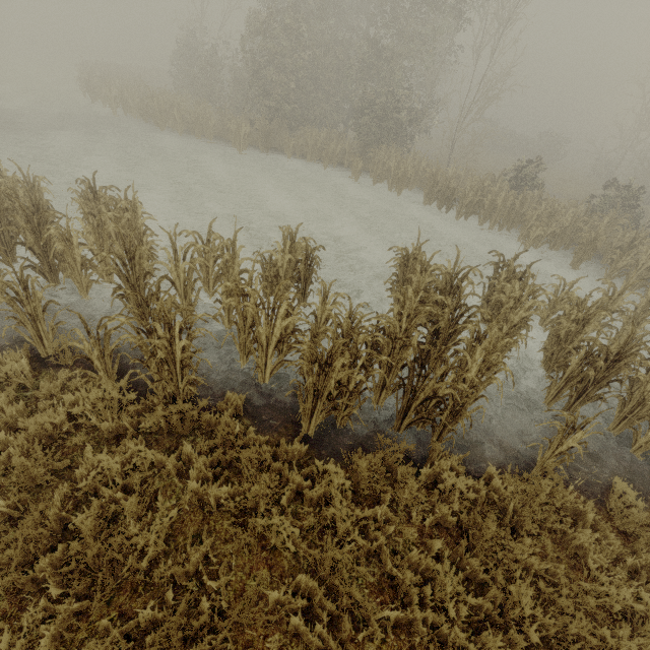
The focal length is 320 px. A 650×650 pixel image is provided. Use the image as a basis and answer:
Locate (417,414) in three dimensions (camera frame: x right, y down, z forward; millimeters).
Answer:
(1484, 1436, 5191)

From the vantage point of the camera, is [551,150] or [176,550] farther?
[551,150]

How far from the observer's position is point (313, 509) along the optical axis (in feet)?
13.3

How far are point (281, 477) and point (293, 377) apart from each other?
6.35 feet

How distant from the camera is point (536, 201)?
14.8 metres

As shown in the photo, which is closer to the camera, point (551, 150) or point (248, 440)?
point (248, 440)

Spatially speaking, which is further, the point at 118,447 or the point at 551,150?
the point at 551,150

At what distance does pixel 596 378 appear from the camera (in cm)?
573

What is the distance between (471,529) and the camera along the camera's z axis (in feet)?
12.5

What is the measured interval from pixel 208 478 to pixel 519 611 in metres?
3.62

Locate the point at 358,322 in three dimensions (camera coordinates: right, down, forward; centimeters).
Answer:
(45, -3, 448)

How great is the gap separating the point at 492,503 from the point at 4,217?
1025 cm

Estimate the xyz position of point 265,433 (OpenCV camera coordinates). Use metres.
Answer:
(-0.88, 1.60, 4.81)

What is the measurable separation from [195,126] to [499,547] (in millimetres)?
23926

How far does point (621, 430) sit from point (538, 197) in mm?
12381

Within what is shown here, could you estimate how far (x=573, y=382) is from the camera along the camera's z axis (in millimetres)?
5766

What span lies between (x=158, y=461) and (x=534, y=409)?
21.2ft

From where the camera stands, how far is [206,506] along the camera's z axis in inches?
154

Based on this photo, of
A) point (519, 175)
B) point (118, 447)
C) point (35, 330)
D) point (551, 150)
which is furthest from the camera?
point (551, 150)

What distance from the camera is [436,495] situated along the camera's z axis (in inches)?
163

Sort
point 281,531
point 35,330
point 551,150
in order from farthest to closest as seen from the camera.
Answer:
1. point 551,150
2. point 35,330
3. point 281,531

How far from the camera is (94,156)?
1441cm

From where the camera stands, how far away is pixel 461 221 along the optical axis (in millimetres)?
15328
